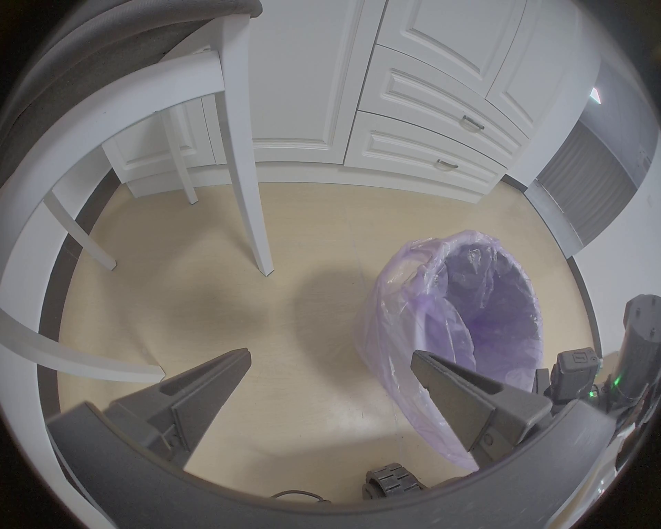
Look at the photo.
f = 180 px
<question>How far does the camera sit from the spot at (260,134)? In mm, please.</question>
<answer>Looks like 405 mm.</answer>
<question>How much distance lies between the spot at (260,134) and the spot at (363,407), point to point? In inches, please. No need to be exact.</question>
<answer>Around 27 in.</answer>
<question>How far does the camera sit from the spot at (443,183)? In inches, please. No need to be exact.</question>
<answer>I'd say 25 in.</answer>
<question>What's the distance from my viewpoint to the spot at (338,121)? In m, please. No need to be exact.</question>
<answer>About 0.40 m.</answer>
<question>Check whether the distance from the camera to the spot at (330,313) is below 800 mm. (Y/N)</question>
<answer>Y</answer>
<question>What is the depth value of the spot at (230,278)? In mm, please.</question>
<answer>The camera is 377 mm from the spot at (230,278).</answer>
